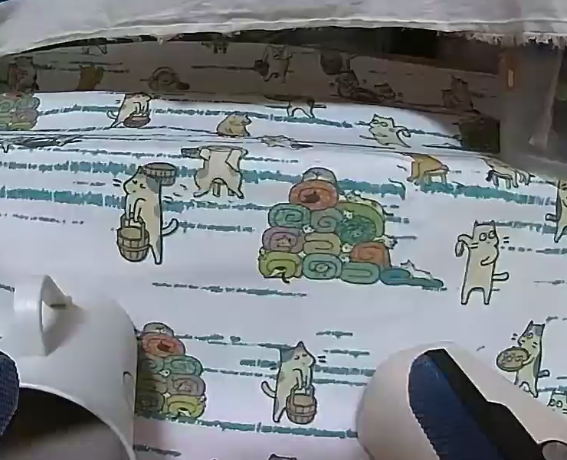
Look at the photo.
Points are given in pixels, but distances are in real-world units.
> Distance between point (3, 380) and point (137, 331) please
175 mm
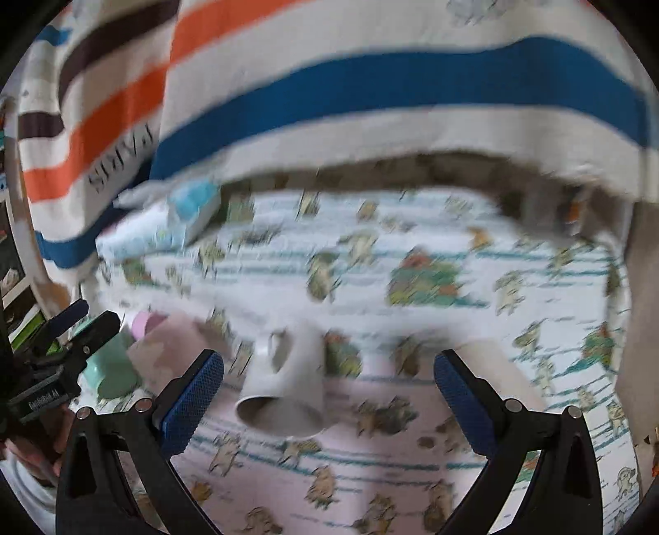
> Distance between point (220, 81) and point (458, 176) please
334 mm
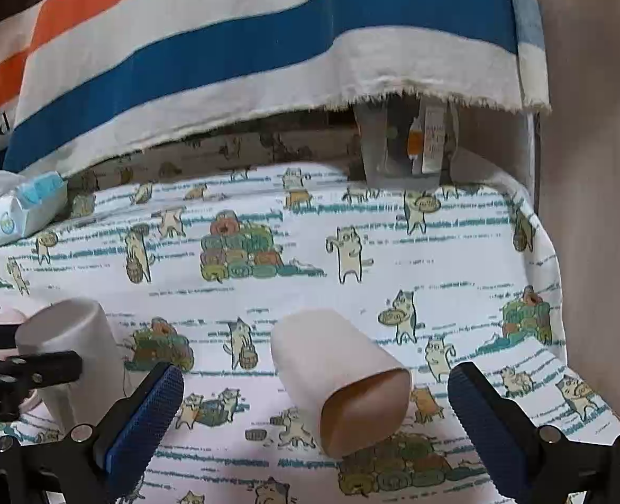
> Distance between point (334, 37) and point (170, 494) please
352 mm
